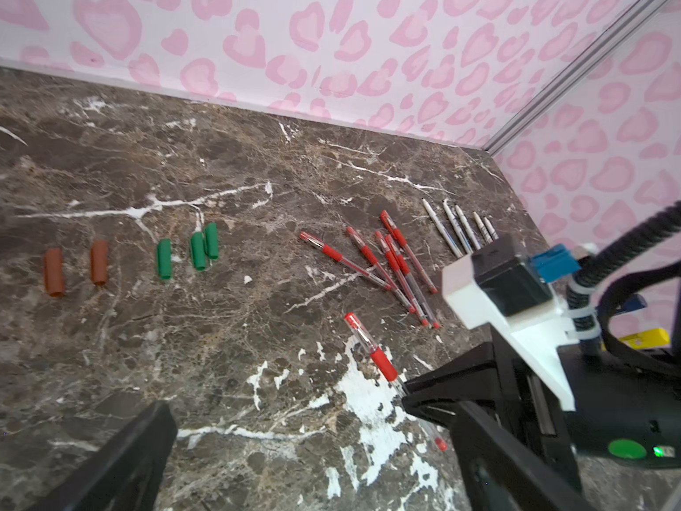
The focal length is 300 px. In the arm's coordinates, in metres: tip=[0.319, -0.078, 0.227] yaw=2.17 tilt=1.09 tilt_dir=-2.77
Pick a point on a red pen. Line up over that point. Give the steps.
Red pen: pixel (386, 218)
Where the gripper would land: (208, 445)
Error right in the image: about 0.236 m
Error up in the image: about 0.301 m
Image right, in the arm's axes = (cos(yaw), sin(yaw)) = (cos(2.17), sin(2.17)) = (-0.564, 0.826)
Image up, in the arm's axes = (-sin(yaw), cos(yaw)) = (-0.826, -0.564)
Move = error right * image right + error up * image up = 0.236 * (-0.564, 0.826) + 0.301 * (-0.826, -0.564) = (-0.382, 0.025) m
New position = tip + move = (0.319, -0.078) + (-0.382, 0.025) = (-0.063, -0.053) m
Distance to move = sqrt((-0.382)^2 + 0.025^2) = 0.383 m
Lined up already (within 0.02 m)? 0.383 >= 0.02, so no
